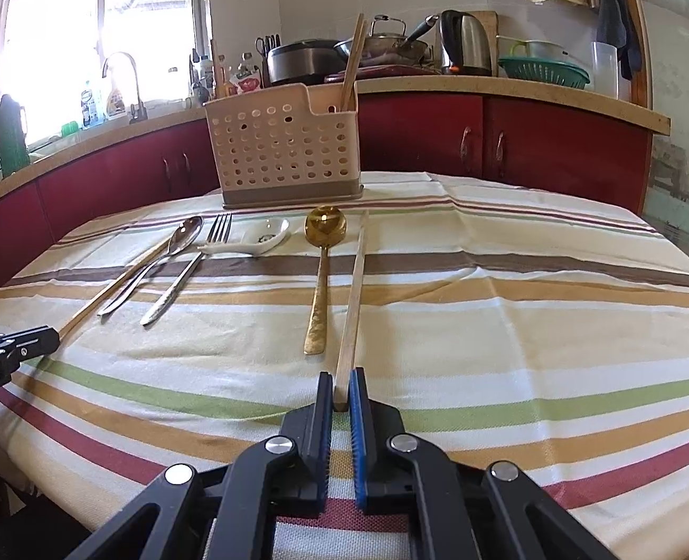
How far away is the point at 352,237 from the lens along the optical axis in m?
0.275

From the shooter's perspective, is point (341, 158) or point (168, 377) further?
point (341, 158)

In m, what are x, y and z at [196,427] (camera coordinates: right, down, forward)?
(-0.064, 0.063, 0.118)

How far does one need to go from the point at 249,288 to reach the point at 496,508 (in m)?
0.198

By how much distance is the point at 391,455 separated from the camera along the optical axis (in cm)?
6.9

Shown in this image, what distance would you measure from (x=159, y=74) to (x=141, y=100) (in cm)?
31.9

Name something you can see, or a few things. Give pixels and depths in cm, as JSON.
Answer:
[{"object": "gold spoon", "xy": [320, 278], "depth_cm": 21.4}]

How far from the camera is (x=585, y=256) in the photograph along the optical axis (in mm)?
225

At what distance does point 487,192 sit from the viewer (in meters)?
0.383

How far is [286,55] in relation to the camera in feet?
3.182

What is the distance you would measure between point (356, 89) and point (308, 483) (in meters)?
0.397

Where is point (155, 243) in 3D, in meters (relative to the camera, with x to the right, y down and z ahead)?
(-0.215, -0.045, 0.323)

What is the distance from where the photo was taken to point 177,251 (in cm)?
28.4

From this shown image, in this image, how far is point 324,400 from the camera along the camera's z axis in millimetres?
100

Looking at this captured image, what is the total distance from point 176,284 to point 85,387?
0.368 ft

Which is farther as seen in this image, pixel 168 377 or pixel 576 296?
pixel 576 296

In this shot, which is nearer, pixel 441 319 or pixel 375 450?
pixel 375 450

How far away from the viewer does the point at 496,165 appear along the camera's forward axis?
24.54 inches
